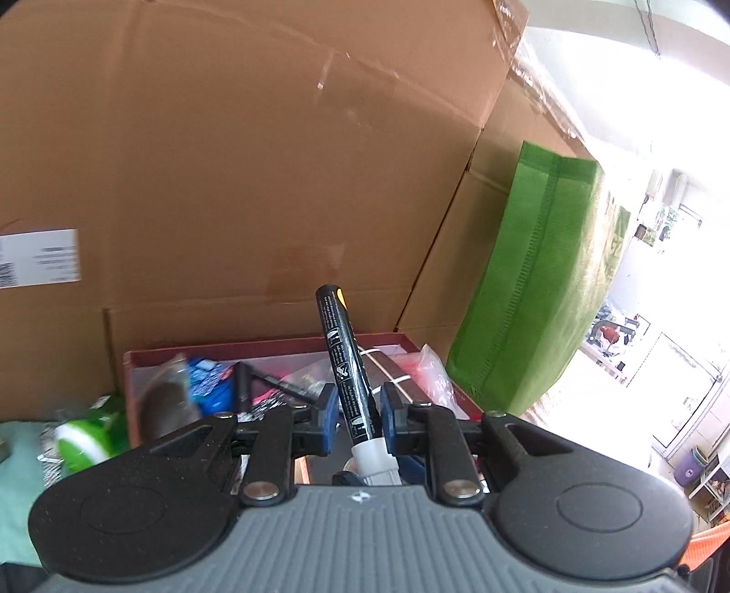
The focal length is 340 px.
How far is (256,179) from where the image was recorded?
224 millimetres

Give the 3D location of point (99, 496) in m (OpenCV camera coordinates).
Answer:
(-0.053, 0.038, 0.046)

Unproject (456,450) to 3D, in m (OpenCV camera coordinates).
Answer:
(0.023, 0.033, 0.074)

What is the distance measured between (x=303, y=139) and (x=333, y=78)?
53mm

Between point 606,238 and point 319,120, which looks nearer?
point 319,120

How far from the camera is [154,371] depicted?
21.7cm

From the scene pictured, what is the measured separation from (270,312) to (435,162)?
22.0 cm

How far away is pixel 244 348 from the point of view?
0.285 meters

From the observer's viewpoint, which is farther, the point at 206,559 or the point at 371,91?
the point at 371,91

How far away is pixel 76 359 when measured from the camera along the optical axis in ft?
0.681

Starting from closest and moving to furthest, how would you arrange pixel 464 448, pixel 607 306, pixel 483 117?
1. pixel 464 448
2. pixel 483 117
3. pixel 607 306

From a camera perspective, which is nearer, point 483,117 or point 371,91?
point 371,91

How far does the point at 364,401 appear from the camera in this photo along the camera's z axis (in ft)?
0.482

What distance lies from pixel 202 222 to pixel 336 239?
125 millimetres

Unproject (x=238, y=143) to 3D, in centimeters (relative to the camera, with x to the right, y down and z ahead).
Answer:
(-8.2, -11.3, 19.9)

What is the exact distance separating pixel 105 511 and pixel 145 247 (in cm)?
20.6

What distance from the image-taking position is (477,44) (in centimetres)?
24.3

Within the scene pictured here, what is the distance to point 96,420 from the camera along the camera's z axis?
215 millimetres

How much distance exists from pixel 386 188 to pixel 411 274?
13.0 cm

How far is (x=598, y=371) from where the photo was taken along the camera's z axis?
2.656ft

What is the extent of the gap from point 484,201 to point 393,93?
0.206 meters

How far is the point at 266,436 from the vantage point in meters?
0.081

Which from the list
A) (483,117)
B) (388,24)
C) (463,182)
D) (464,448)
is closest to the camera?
(464,448)
